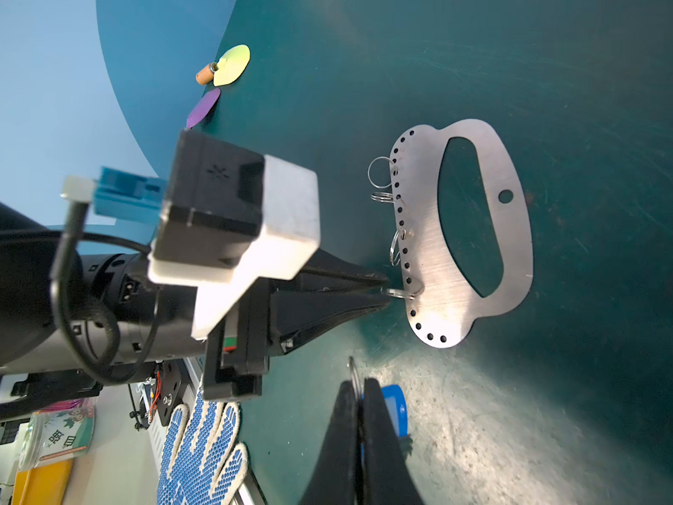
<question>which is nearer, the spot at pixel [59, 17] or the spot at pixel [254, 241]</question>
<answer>I'd say the spot at pixel [254, 241].</answer>
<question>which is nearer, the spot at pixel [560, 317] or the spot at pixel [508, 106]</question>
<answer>I'd say the spot at pixel [560, 317].</answer>
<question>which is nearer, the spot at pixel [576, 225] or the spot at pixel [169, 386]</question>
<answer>I'd say the spot at pixel [576, 225].</answer>
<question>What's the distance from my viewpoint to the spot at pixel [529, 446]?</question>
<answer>Close to 13.8cm.</answer>
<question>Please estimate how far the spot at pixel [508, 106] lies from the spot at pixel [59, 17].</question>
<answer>I'd say 71.8cm.</answer>
